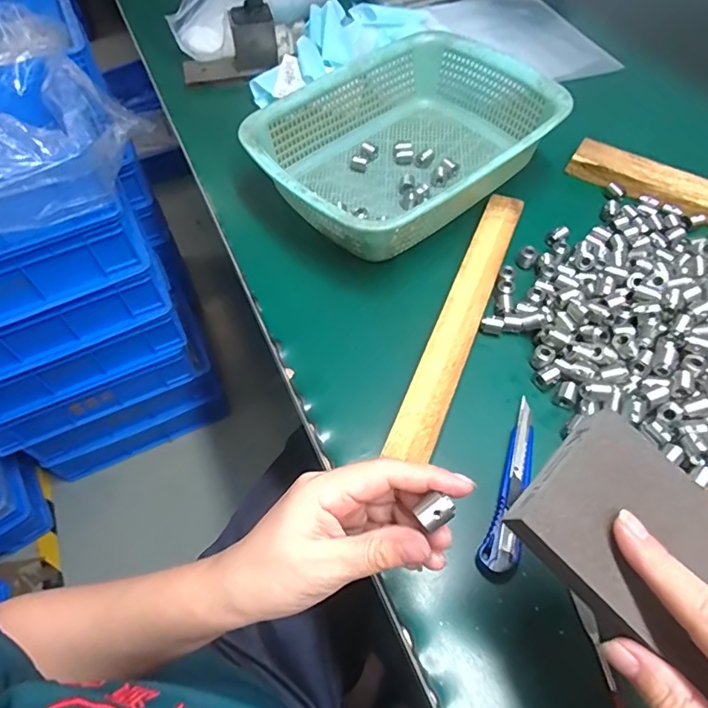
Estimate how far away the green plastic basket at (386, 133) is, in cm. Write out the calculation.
Edges: (295, 211), (521, 61)
True span ≈ 28.1 cm
Span in the image = √((521 - 295)² + (211 - 61)²) = 271 px
Focal length ≈ 500 px
Depth = focal length × true span / span in the image = 500 × 28.1 / 271 = 51.8 cm
